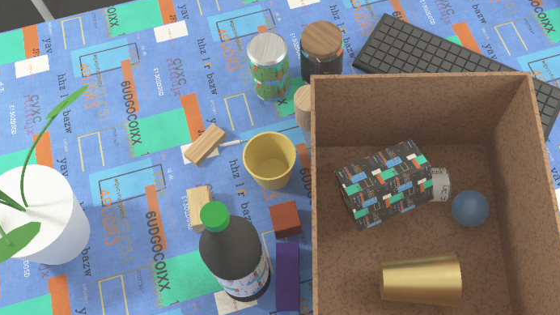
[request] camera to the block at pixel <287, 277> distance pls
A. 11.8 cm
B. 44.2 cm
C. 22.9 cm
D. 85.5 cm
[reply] D.
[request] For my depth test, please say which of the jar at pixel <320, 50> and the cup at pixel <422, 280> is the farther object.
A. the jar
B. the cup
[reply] A.
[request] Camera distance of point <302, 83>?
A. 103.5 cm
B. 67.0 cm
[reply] A.
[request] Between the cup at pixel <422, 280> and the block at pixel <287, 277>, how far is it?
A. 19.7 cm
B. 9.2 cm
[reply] A.
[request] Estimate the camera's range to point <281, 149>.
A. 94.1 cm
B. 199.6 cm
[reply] A.
